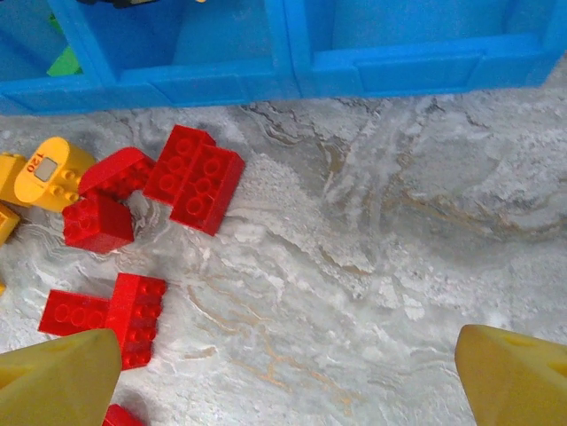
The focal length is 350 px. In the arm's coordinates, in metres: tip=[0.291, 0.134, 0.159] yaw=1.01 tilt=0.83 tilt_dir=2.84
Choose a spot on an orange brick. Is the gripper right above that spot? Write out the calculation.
Orange brick: pixel (44, 173)
Spot straight below the gripper: (347, 341)
Gap right in the picture ≈ -0.239 m
Gap up in the picture ≈ 0.137 m
Picture right, in the arm's axes = (cos(yaw), sin(yaw)) = (cos(1.01), sin(1.01)) = (0.532, 0.847)
Picture up, in the arm's axes = (-sin(yaw), cos(yaw)) = (-0.847, 0.532)
Move = gap right × picture right + gap up × picture up = -0.239 × (0.532, 0.847) + 0.137 × (-0.847, 0.532) = (-0.243, -0.130) m
Target = tip + move = (0.291, 0.134) + (-0.243, -0.130) = (0.048, 0.004) m
Length of the move = √((-0.243)² + (-0.130)²) = 0.276 m
Lined up (within 0.02 m)? 0.276 ≥ 0.02, so no
